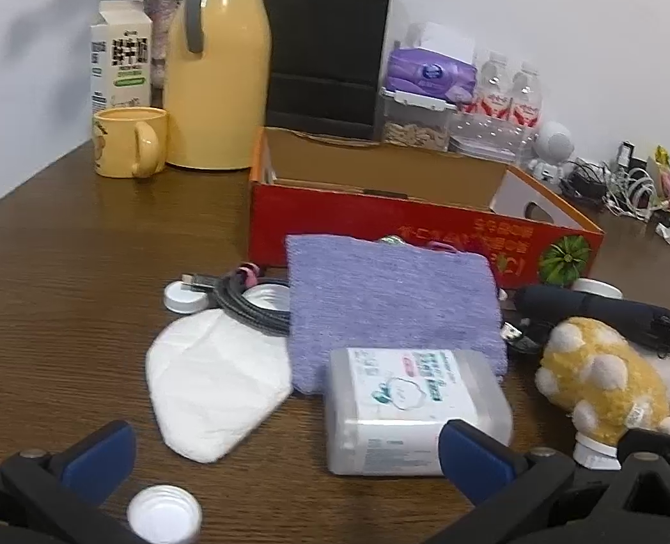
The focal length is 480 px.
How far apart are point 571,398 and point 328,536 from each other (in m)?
0.157

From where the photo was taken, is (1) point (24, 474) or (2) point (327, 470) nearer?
(1) point (24, 474)

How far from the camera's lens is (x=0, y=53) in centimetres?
69.0

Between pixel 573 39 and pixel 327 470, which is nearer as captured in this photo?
pixel 327 470

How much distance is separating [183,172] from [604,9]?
850 millimetres

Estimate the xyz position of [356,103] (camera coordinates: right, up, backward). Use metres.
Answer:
(0.036, 0.259, -0.704)

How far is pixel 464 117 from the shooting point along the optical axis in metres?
0.789

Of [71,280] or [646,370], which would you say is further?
[71,280]

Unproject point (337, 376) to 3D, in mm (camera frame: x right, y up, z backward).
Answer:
(2, -49, -221)

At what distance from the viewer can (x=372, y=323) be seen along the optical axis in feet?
0.902

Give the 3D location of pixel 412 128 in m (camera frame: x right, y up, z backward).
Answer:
(0.121, 0.222, -0.712)

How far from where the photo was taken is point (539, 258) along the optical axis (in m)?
0.404

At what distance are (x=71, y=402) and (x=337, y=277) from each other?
0.166 metres

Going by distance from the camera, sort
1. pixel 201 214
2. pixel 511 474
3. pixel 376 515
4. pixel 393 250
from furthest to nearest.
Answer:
pixel 201 214, pixel 393 250, pixel 376 515, pixel 511 474

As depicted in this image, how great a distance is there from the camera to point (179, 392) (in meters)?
0.223

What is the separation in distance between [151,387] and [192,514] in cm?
7.7

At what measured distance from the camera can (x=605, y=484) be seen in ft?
0.263

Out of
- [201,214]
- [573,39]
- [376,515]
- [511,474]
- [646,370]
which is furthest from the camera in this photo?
[573,39]

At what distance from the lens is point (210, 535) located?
17.2 centimetres

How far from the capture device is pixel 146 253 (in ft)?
1.238

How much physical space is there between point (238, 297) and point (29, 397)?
13.7 cm

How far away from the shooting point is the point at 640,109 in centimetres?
82.9

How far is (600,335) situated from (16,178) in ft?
3.305
